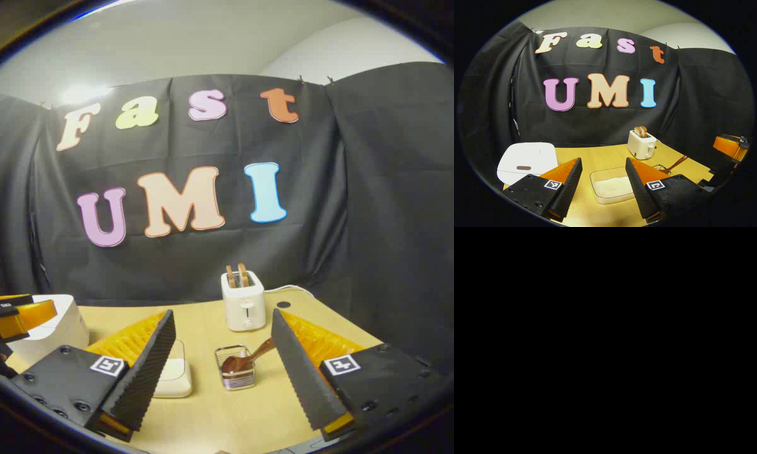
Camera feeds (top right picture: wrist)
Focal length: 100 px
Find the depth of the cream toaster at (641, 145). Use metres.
It's 0.502 metres away.
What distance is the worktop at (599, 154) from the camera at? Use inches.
Around 24.1 inches.
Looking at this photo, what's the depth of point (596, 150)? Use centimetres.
Maybe 67.5 centimetres.
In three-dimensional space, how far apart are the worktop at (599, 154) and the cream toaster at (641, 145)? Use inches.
Somewhere around 11.2 inches.
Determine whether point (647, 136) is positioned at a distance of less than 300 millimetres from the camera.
no
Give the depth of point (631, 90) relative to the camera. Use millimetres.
Roughly 776 millimetres from the viewpoint.
